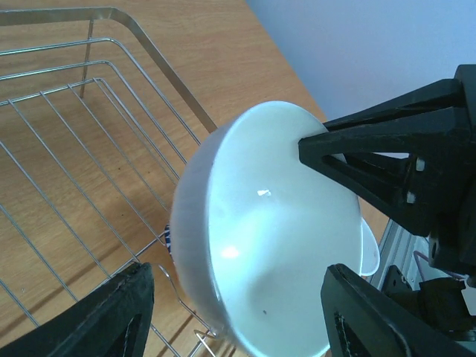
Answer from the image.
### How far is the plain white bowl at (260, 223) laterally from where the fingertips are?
Right 1.4 cm.

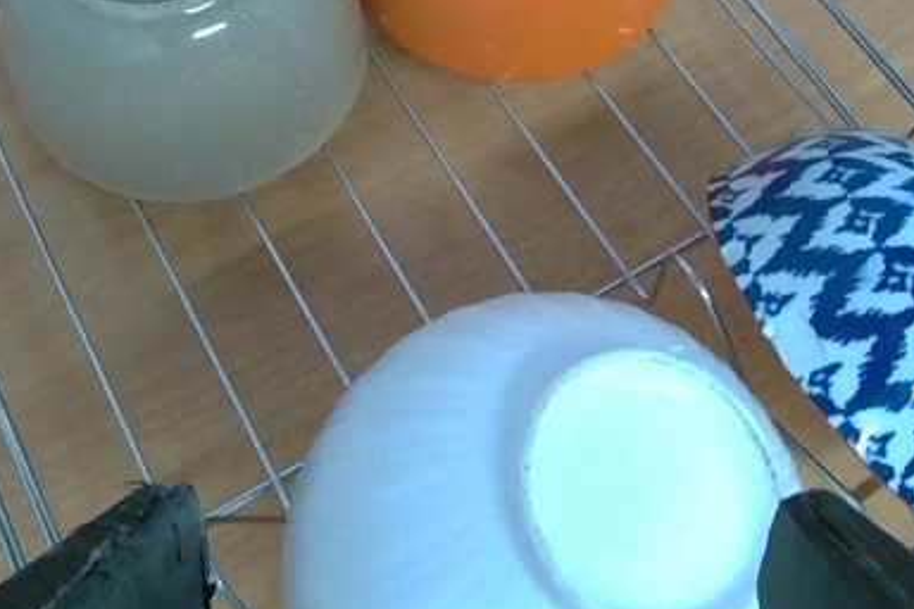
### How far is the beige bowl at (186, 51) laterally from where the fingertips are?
Left 8.2 cm.

